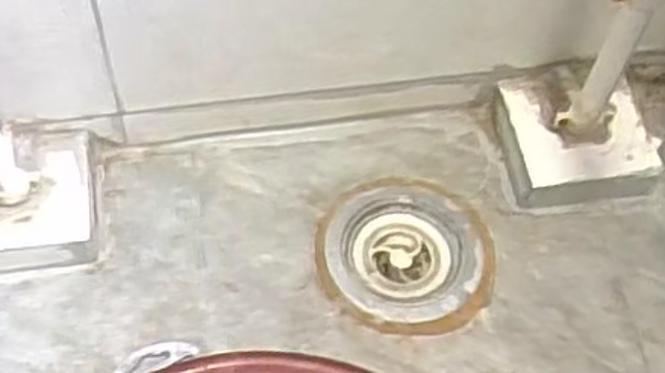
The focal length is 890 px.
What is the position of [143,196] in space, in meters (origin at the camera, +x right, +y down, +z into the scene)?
(-0.152, 0.008, 0.700)

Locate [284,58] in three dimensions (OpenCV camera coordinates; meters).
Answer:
(-0.037, -0.097, 0.680)

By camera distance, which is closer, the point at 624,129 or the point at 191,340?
the point at 191,340

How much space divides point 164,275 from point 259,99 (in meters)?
0.162

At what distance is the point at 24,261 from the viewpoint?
0.628m

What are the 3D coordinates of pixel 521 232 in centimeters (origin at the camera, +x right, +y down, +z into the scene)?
(14.6, 3.6, 70.6)

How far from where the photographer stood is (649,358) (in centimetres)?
66.6

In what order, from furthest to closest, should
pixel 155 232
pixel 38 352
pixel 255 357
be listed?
pixel 155 232 > pixel 38 352 > pixel 255 357

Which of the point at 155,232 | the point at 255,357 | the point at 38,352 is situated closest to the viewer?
the point at 255,357

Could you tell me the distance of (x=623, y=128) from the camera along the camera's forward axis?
730mm

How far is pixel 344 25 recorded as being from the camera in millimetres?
665

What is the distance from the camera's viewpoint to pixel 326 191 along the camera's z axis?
2.342 feet

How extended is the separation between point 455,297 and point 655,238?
0.548ft

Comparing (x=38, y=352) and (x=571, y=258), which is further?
(x=571, y=258)

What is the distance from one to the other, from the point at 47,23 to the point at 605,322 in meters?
0.456

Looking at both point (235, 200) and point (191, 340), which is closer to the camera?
point (191, 340)

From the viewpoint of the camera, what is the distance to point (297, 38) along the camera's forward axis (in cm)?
66.6

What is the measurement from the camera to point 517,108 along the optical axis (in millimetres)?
735

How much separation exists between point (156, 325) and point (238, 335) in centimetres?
6.1

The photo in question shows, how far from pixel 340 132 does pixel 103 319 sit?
0.266 metres

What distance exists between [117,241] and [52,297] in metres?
0.068

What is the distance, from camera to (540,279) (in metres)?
0.687

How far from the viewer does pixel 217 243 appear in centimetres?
68.7
